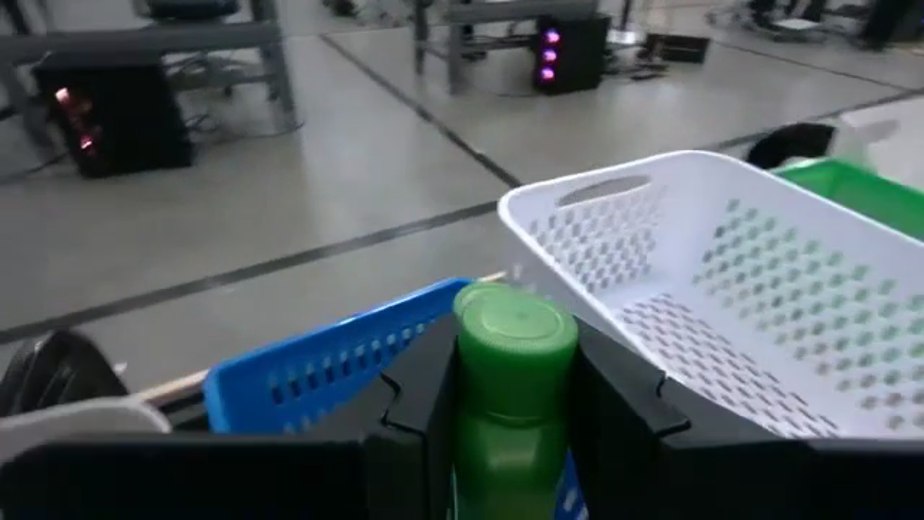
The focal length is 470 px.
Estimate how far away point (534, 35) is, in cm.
326.4
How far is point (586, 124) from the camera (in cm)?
289.5
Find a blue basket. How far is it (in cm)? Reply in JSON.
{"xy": [275, 389], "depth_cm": 18.0}
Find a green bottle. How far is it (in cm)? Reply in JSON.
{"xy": [517, 337], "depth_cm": 8.2}
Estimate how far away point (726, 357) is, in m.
0.248
